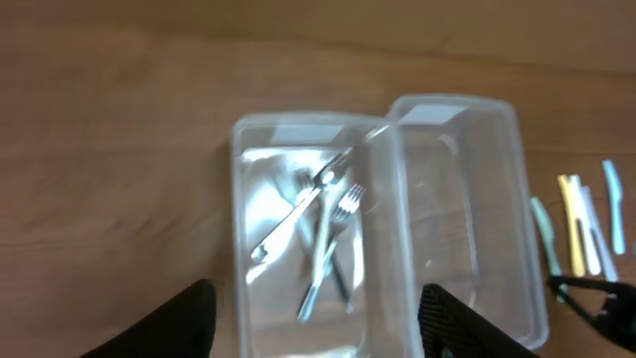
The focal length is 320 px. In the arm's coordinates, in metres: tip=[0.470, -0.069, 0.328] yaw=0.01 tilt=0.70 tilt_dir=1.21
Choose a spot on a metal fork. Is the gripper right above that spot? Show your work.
Metal fork: pixel (348, 207)
Spot straight below the gripper: (241, 253)
Error right in the picture ≈ 0.146 m
Error up in the picture ≈ 0.065 m
Picture right, in the arm's axes = (cos(yaw), sin(yaw)) = (cos(0.01), sin(0.01)) = (1.000, 0.010)
Picture up, in the arm's axes = (-sin(yaw), cos(yaw)) = (-0.010, 1.000)
Move = error right * picture right + error up * picture up = 0.146 * (1.000, 0.010) + 0.065 * (-0.010, 1.000) = (0.145, 0.066) m
New position = tip + move = (0.470, -0.069) + (0.145, 0.066) = (0.615, -0.003) m
Length of the move = sqrt(0.145^2 + 0.066^2) = 0.159 m
Lined up (within 0.02 m)? 0.159 >= 0.02, so no
